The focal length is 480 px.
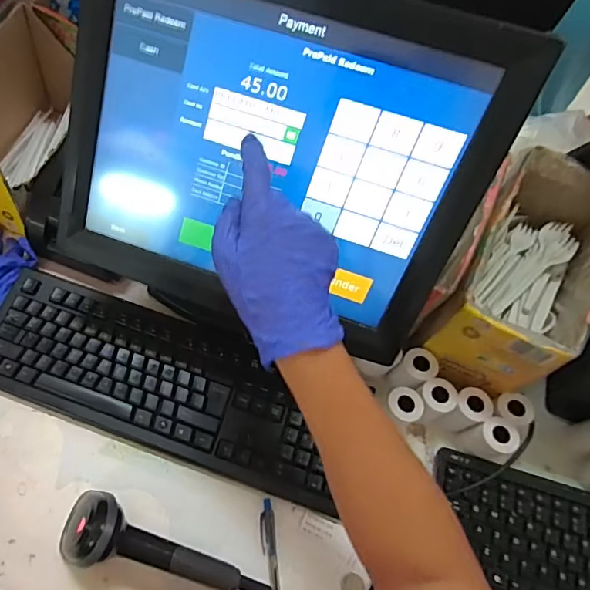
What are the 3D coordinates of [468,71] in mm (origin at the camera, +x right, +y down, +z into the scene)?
(121, -165, 389)

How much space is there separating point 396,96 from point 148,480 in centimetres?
43.5

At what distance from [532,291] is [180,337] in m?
0.402

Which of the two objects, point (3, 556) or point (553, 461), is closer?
point (3, 556)

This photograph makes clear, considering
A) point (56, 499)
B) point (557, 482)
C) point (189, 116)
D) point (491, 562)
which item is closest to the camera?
point (189, 116)

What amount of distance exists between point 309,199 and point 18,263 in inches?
14.93

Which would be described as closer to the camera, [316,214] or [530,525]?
[316,214]

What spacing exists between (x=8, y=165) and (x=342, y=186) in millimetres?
475

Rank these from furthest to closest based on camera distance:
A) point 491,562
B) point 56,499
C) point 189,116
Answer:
point 491,562 > point 56,499 > point 189,116

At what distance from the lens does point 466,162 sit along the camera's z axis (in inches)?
16.26

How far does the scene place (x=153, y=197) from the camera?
444 millimetres

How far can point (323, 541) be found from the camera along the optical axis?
0.508 metres

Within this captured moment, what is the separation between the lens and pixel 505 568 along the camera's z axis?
525 mm

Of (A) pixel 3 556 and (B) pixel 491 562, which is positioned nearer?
(A) pixel 3 556

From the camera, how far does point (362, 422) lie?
346mm

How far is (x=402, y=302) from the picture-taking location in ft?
1.507

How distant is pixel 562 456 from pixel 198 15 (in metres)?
0.618

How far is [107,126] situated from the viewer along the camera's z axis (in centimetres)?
41.7

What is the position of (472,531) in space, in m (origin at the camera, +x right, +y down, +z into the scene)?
(0.177, 0.249, 0.537)

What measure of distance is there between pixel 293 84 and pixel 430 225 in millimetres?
163

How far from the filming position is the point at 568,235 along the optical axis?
0.616m

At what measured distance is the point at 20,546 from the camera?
0.429m

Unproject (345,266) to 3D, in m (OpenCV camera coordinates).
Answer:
(0.040, -0.026, 0.460)
